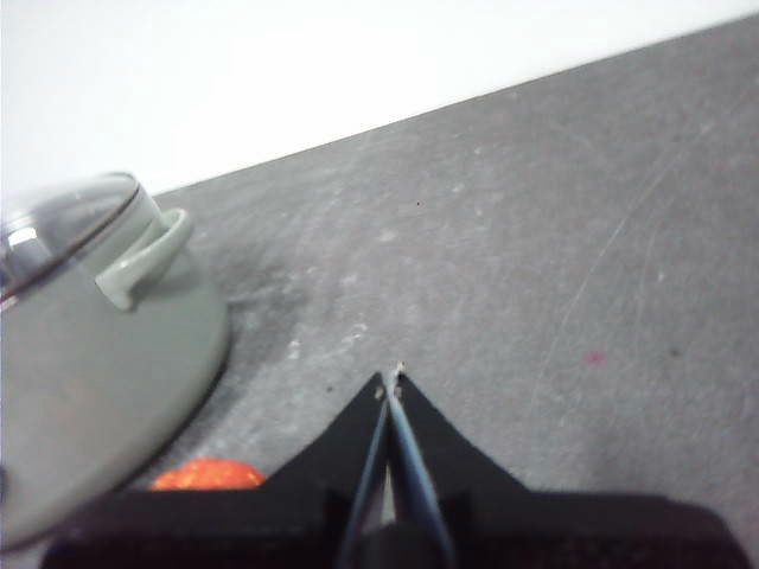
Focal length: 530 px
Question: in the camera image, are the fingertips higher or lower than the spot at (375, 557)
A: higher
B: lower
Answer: A: higher

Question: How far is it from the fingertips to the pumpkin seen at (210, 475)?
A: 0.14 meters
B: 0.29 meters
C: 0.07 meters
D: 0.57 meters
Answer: A: 0.14 meters

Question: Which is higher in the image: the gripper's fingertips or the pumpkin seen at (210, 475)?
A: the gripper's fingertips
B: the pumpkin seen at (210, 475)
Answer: A: the gripper's fingertips

